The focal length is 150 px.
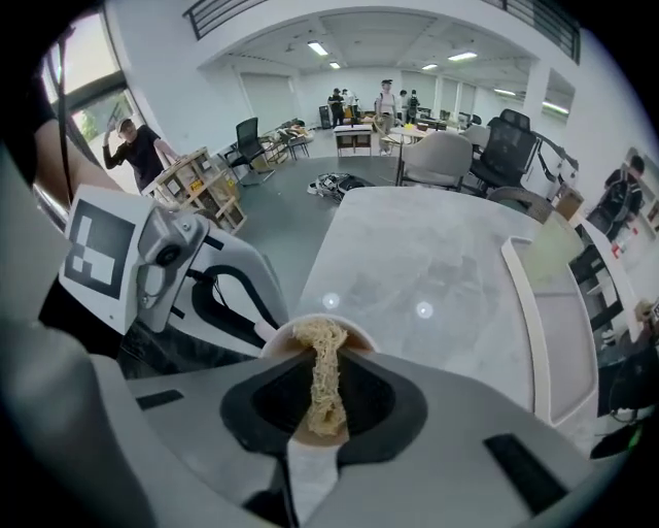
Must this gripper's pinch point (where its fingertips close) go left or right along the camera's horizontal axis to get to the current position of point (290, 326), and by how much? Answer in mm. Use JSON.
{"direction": "left", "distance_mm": 22}

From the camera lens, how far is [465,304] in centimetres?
17.2

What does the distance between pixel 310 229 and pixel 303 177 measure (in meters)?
1.147

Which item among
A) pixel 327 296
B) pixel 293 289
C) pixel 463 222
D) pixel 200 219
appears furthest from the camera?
pixel 293 289

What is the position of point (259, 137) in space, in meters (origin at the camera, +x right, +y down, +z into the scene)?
(-1.378, -2.655, 2.424)

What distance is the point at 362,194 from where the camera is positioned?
33.8 cm

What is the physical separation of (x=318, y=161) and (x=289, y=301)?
94.99 inches

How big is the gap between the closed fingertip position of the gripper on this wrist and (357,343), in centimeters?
2.9

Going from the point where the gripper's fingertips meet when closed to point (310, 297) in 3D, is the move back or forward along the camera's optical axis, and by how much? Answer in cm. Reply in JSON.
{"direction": "forward", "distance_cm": 10.8}

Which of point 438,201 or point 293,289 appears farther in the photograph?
point 293,289

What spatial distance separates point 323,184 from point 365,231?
1.524 metres

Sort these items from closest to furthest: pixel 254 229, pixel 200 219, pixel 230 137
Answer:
1. pixel 200 219
2. pixel 254 229
3. pixel 230 137

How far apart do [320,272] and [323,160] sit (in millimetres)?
2778

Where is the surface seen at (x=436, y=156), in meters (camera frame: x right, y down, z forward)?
(0.612, -0.649, 0.668)

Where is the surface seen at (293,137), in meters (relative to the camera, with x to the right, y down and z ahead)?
(-0.800, -3.051, 2.919)

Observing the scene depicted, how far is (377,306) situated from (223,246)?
180 millimetres

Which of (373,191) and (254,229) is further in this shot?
(254,229)

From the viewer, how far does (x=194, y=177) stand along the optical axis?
3.222 feet

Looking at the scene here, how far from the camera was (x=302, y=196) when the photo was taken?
5.590ft

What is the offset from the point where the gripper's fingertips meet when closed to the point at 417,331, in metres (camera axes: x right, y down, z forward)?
(0.115, 0.022, 0.062)

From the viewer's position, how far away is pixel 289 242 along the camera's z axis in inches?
51.82

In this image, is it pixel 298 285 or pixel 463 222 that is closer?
pixel 463 222

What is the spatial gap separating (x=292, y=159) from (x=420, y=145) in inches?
106.77

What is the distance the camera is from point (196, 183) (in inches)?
39.83

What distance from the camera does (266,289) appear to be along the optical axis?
12.2cm

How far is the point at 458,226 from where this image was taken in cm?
24.9

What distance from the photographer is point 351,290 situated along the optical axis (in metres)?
0.211
